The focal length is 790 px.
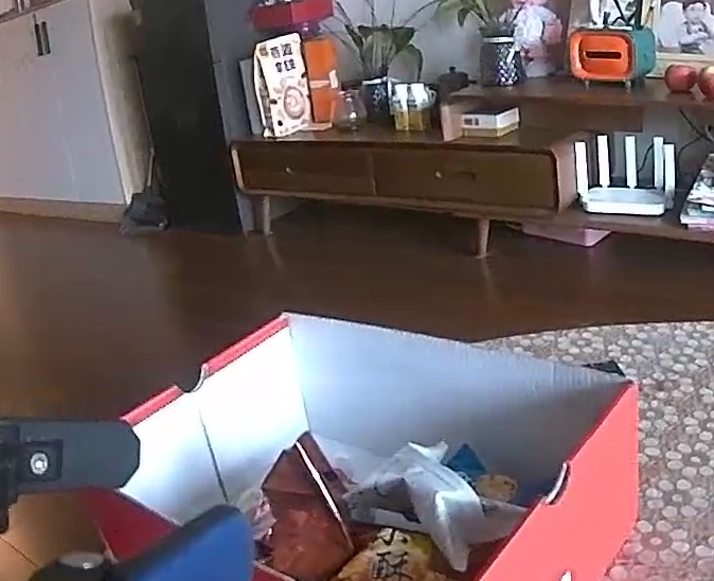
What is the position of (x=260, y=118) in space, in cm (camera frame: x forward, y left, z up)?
(257.0, 33.1, 56.5)

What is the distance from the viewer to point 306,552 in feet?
1.279

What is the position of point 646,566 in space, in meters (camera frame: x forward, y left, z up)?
(0.434, -0.171, -0.168)

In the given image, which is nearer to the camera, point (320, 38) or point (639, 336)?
point (639, 336)

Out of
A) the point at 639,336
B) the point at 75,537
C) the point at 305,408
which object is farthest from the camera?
the point at 75,537

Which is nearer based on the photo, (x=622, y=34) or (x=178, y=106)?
(x=622, y=34)

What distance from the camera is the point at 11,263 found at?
3.154 m

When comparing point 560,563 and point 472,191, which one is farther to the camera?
point 472,191

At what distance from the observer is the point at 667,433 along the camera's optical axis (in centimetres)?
55.4

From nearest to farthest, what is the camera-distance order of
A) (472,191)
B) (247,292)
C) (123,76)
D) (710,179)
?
1. (710,179)
2. (472,191)
3. (247,292)
4. (123,76)

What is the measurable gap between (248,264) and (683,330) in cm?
198.4

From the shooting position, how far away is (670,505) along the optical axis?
48.2 cm

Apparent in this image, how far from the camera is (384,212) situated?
2.731 metres

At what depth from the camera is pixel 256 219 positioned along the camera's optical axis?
9.128ft

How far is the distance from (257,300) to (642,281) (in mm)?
1074

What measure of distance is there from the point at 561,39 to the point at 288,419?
1789 mm

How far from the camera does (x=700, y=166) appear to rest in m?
1.900

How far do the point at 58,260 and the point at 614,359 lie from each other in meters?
2.808

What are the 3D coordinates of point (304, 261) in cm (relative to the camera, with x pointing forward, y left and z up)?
(249.0, 16.6, 9.2)

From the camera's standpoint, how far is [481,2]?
6.923 feet

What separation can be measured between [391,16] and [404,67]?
0.179 metres

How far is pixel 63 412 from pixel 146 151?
156.1cm

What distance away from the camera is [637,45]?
181.8 centimetres
